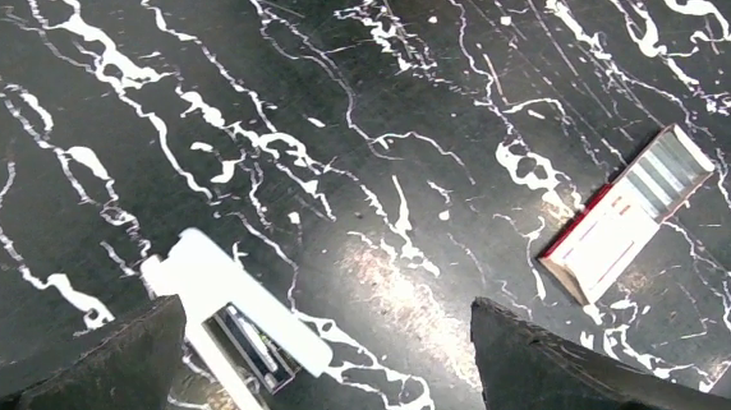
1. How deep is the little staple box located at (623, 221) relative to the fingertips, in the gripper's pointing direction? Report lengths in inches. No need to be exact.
5
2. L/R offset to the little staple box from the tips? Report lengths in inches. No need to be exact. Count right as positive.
7
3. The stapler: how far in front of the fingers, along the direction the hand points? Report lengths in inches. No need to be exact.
2
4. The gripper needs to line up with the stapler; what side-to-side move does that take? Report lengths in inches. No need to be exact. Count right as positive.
-2
